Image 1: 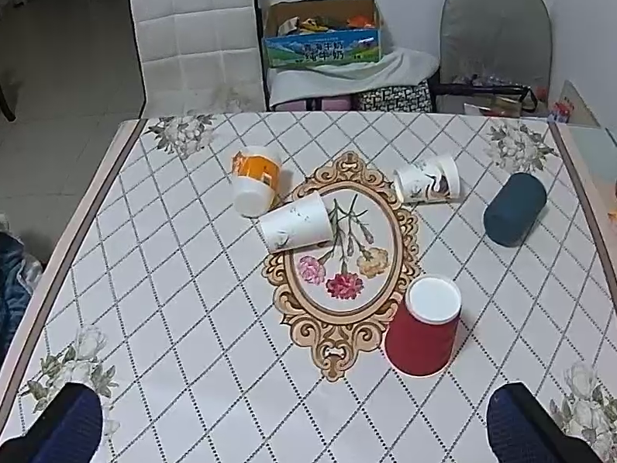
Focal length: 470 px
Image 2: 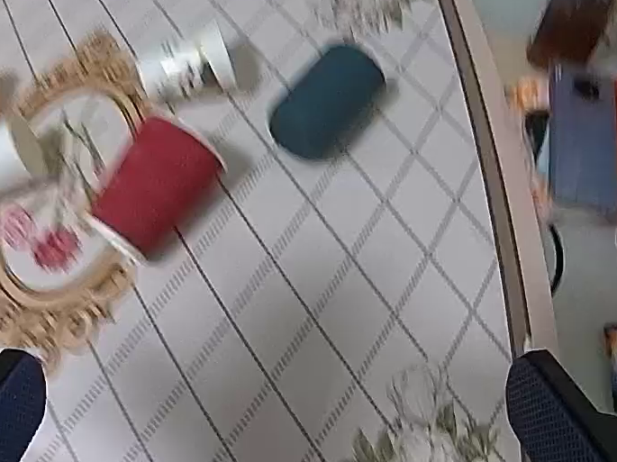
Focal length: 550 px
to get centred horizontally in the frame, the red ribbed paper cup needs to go right.
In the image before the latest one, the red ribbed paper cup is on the right.
